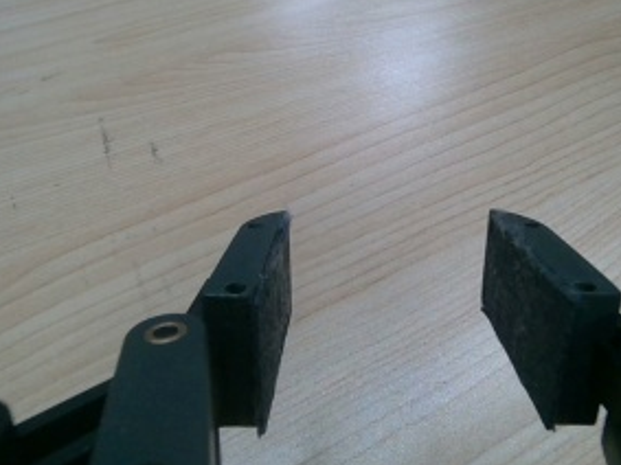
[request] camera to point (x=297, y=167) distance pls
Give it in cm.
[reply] 21.8 centimeters
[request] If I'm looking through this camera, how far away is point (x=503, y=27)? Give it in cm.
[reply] 28.1 centimeters
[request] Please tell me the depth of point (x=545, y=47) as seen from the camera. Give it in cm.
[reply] 26.5 centimeters
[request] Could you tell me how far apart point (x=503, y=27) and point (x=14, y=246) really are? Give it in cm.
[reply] 28.4 centimeters
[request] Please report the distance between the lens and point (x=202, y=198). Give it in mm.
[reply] 211 millimeters
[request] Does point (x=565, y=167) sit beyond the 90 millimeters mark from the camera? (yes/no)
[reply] yes
